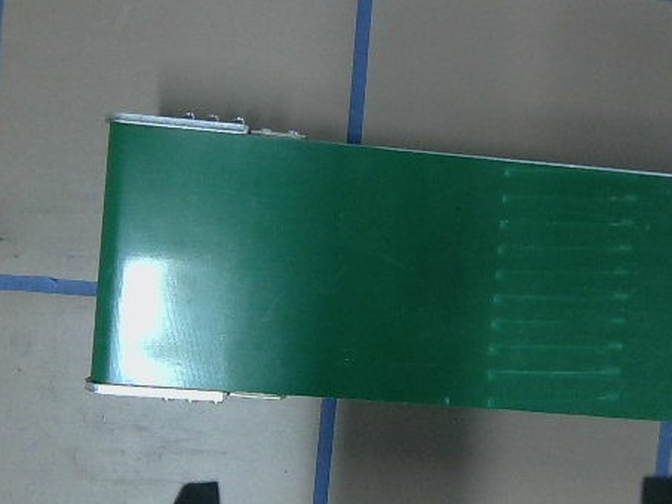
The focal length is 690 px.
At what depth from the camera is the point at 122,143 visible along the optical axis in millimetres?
398

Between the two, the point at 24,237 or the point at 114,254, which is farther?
the point at 24,237

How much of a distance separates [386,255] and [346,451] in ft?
0.513

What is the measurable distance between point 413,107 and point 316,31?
83mm

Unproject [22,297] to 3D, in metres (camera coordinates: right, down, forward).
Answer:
(-0.208, 0.030, 0.471)

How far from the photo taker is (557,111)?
0.466 metres

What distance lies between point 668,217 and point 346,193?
7.69 inches

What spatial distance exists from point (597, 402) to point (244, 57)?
0.317 m

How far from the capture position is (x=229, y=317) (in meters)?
0.403

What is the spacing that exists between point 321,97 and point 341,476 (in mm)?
262

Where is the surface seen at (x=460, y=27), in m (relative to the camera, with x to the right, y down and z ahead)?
(0.085, -0.154, 0.463)

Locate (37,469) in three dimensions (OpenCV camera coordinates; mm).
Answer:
(-201, 147, 477)

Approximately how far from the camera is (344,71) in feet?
1.523

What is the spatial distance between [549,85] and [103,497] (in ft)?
1.365

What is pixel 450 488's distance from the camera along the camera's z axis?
47.9cm

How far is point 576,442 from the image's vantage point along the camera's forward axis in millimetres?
478

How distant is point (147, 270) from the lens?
1.318ft

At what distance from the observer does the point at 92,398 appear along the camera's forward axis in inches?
18.68

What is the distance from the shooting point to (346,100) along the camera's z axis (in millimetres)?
465

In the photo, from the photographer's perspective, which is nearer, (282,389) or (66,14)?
(282,389)
